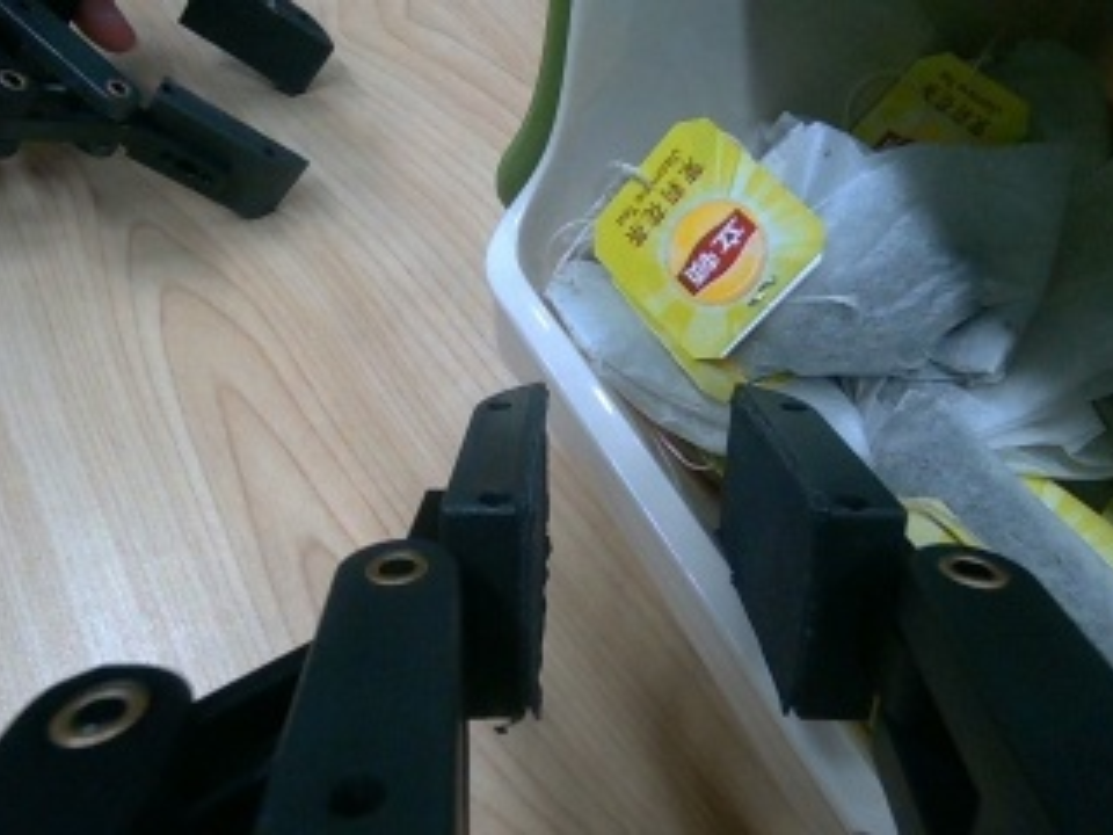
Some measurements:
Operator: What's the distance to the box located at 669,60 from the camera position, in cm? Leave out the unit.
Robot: 12.2
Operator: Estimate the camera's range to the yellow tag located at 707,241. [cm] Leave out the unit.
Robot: 12.0
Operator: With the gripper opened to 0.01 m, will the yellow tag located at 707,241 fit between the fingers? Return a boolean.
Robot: false
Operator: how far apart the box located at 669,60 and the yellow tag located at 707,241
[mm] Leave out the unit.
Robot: 30
